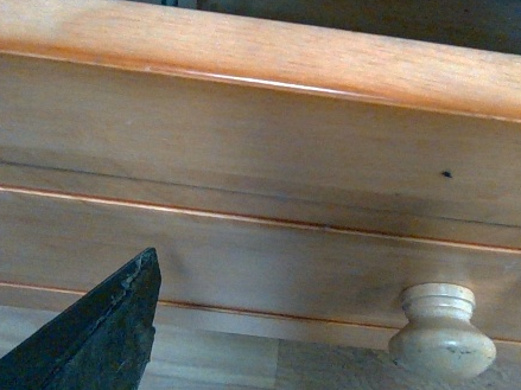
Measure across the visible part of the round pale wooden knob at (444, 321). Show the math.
Real size ≈ 2.0 cm
Opposite edges: (441, 379), (446, 284)
Apparent size = √((446 - 441)² + (379 - 284)²) = 95 px
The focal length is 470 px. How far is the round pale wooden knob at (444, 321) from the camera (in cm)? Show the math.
Distance from the camera = focal length × real size / apparent size = 470 × 2.0 / 95 = 9.9 cm
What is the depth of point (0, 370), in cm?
6.5
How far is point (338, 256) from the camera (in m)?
0.103
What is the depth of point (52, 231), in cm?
11.0
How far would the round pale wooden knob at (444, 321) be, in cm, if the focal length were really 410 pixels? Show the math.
Distance from the camera = focal length × real size / apparent size = 410 × 2.0 / 95 = 8.6 cm
